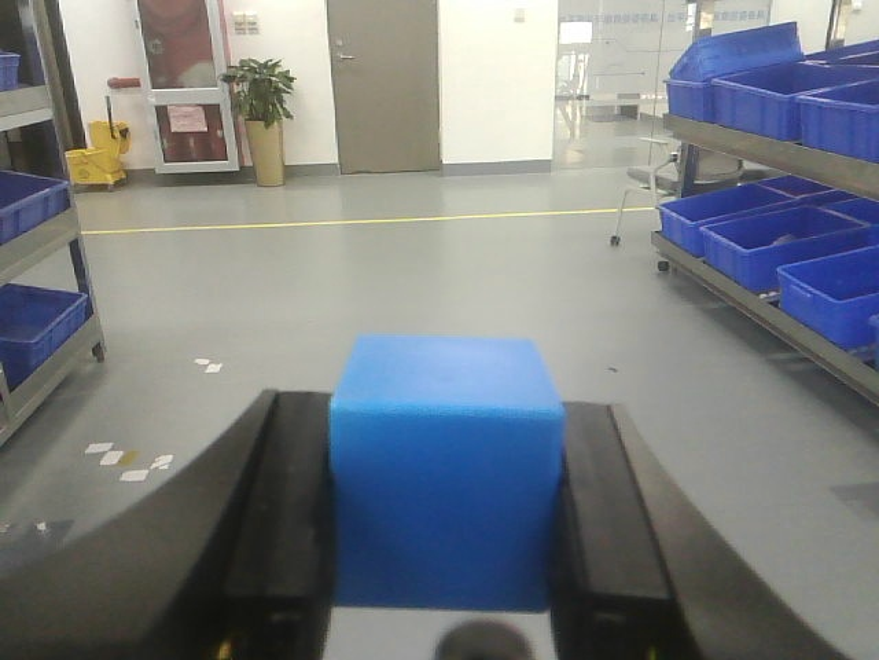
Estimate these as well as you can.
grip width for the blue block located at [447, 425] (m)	0.03
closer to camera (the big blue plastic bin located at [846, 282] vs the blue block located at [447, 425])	blue block
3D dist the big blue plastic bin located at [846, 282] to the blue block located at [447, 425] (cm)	241
